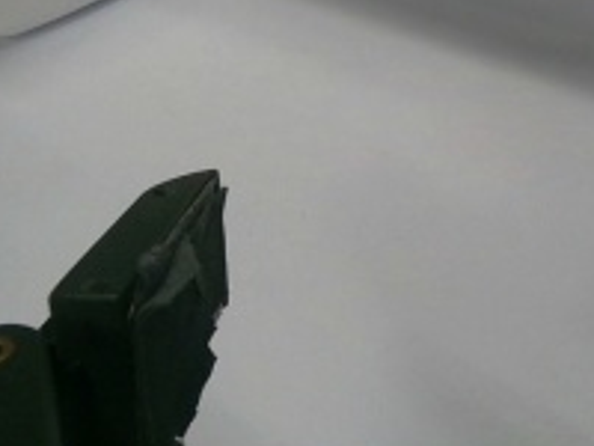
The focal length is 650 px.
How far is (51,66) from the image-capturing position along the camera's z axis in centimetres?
31.8

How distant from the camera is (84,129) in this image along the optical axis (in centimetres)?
28.8

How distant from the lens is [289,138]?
0.800 ft

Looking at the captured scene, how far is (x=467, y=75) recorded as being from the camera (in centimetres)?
22.5

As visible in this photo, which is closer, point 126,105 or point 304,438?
point 304,438

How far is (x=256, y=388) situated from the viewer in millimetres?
203

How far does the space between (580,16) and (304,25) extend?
111 mm

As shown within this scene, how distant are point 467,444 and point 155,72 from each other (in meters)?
0.202

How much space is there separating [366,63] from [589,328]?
0.129 meters

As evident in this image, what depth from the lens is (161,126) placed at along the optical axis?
0.891 feet

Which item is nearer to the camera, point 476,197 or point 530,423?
point 530,423

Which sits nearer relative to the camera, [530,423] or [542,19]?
[530,423]

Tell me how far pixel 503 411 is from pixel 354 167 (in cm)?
9.5

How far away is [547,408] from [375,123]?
0.113 metres

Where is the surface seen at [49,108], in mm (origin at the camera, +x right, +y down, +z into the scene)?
(-111, -52, 303)

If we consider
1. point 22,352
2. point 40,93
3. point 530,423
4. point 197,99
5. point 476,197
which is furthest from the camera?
point 40,93

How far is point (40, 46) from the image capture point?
1.080 feet

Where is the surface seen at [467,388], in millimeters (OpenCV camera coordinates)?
(48, 46, 178)

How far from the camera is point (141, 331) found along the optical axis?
0.241 ft

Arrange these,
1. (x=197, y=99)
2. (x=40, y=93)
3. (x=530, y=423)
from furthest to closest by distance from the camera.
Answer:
(x=40, y=93) → (x=197, y=99) → (x=530, y=423)

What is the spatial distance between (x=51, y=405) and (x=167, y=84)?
23.3cm

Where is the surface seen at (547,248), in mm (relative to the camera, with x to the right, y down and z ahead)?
(75, 8, 186)

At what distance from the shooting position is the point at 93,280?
75 millimetres
